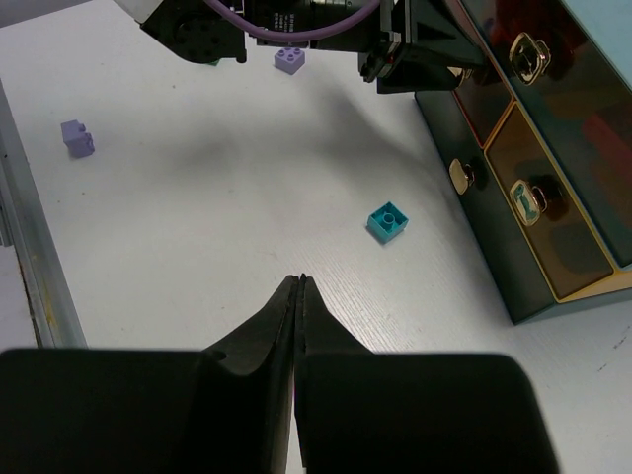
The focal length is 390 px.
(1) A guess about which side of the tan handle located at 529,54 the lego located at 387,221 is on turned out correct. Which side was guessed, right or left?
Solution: left
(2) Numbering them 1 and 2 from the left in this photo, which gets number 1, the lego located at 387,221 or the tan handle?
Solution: the lego
